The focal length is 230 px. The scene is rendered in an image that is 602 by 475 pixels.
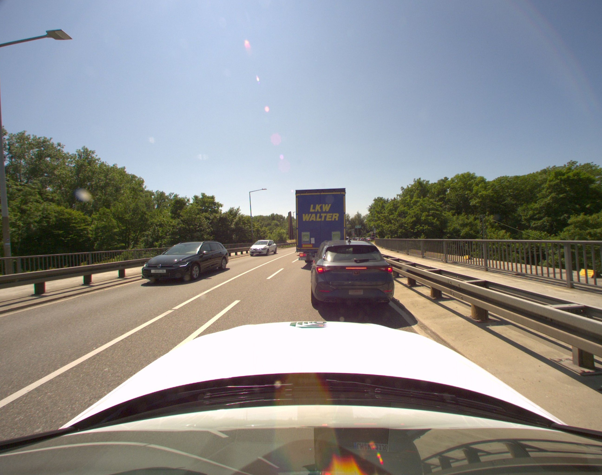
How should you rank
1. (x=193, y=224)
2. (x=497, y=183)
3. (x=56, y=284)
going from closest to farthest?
(x=56, y=284) → (x=193, y=224) → (x=497, y=183)

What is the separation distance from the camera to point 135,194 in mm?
57638

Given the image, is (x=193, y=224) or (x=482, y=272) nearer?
(x=482, y=272)

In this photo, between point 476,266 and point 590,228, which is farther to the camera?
point 590,228

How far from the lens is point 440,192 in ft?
199

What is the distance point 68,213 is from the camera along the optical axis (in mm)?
34260

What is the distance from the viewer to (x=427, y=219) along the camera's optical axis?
42.0 metres

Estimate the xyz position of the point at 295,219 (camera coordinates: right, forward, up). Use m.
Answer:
(-0.52, 11.90, 0.87)

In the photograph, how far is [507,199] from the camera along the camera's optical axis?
5953cm

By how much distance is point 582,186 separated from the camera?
146ft

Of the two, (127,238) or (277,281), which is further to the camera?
(127,238)

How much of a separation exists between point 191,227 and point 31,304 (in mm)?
23004

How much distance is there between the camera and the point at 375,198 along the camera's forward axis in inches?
2774

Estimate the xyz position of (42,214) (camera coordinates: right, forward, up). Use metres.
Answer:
(-34.25, 29.36, 2.81)

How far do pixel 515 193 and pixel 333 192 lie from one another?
6736cm

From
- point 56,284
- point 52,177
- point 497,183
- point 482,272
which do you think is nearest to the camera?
point 482,272

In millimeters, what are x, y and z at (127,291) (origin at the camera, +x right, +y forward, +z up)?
(-5404, 6845, -1673)

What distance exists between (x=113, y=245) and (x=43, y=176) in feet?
81.0

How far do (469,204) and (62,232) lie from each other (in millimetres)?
85008

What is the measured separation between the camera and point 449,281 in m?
3.78

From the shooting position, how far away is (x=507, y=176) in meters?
57.5

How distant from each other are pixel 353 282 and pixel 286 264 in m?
9.29

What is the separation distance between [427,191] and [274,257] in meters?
56.6
